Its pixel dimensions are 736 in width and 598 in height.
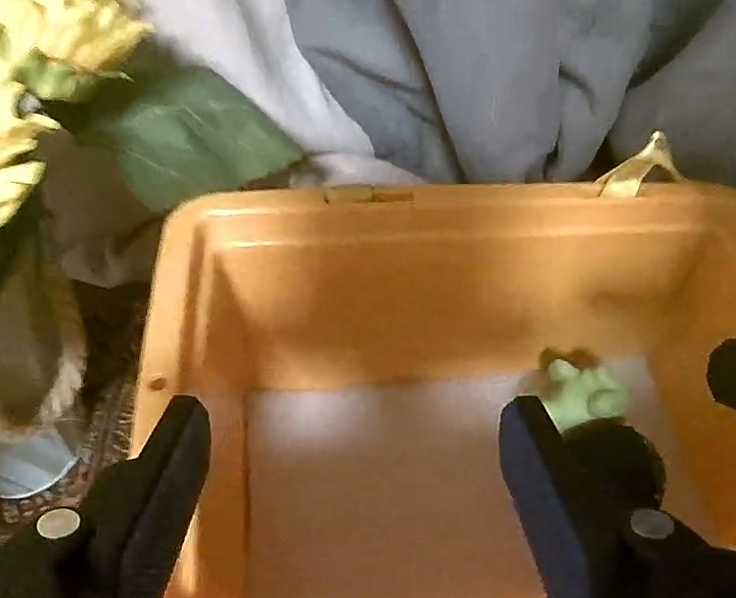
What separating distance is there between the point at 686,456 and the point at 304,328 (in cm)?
23.8

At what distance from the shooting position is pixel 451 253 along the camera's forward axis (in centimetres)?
27.4

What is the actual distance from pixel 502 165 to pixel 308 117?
0.122 metres

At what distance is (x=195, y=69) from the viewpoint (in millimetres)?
267

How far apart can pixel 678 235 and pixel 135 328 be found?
33.3cm

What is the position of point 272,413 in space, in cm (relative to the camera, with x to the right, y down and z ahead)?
(-5.4, 6.6, 33.7)

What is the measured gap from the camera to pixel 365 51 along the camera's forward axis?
34.7cm

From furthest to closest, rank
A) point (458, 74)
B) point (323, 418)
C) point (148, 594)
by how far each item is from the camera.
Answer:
point (323, 418), point (458, 74), point (148, 594)

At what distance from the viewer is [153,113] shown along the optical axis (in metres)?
0.239

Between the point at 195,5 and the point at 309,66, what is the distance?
11.7 cm

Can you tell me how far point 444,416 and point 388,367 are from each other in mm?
44

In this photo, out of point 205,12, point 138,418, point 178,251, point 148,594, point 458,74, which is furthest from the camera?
point 458,74

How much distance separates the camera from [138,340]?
0.372 metres

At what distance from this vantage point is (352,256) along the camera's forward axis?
0.268 metres

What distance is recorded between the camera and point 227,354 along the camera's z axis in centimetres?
26.7

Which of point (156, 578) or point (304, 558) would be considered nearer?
point (156, 578)

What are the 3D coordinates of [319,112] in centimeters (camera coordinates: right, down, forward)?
(-3.1, -11.8, 36.7)

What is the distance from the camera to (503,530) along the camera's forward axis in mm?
298

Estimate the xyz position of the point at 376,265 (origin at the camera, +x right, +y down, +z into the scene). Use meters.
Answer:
(0.004, -0.015, 0.273)

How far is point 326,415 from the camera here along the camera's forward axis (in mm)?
339

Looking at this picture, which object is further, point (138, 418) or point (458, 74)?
point (458, 74)

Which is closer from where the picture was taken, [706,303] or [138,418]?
[138,418]

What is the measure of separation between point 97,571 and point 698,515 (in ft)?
1.073
